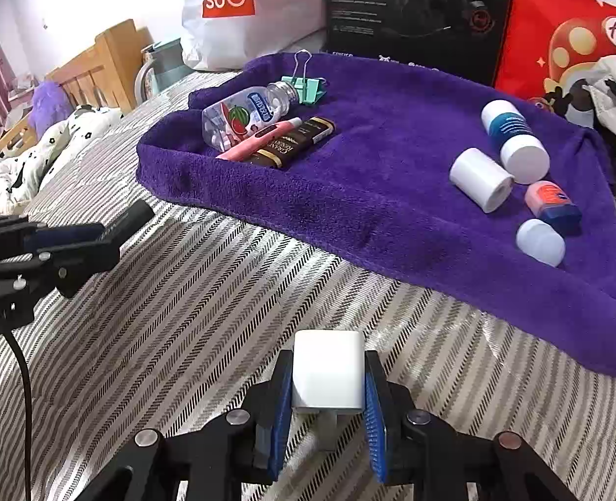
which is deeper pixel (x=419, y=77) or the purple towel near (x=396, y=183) pixel (x=419, y=77)
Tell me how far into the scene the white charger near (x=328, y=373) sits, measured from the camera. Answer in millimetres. 96 millimeters
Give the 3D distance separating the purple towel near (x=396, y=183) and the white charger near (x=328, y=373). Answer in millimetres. 129 millimeters
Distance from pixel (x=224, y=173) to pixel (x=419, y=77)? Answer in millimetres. 210 millimeters
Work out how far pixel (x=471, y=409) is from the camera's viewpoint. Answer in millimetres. 101 millimeters
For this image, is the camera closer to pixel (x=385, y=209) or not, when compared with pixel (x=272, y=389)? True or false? false
